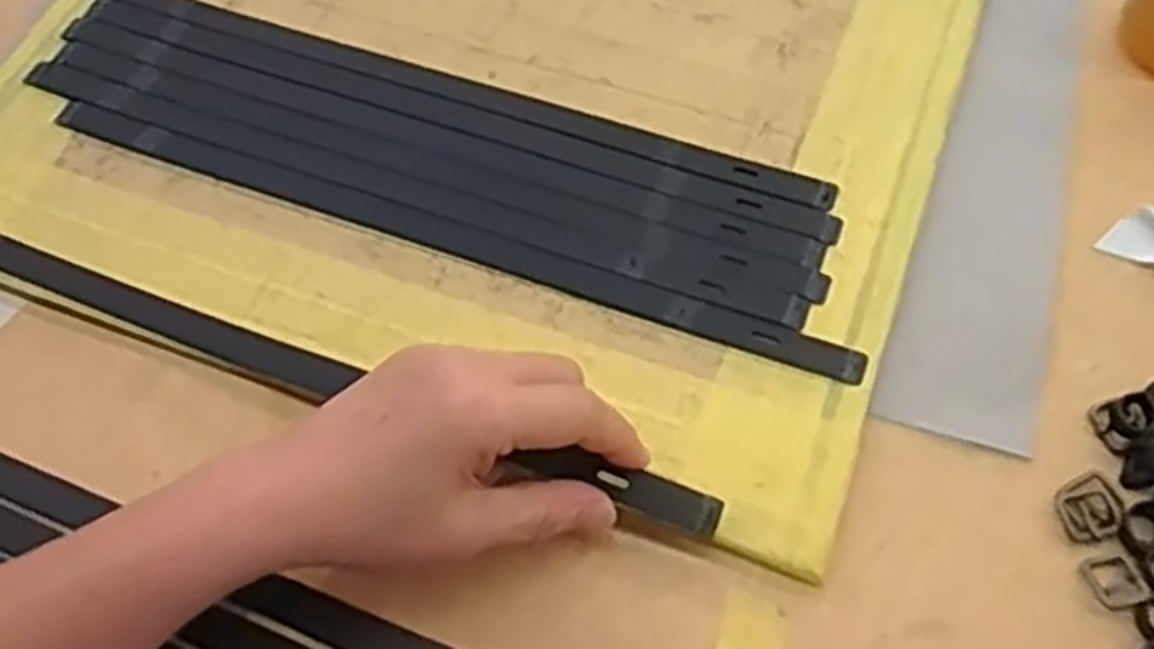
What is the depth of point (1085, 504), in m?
0.406
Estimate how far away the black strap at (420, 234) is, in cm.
47.4
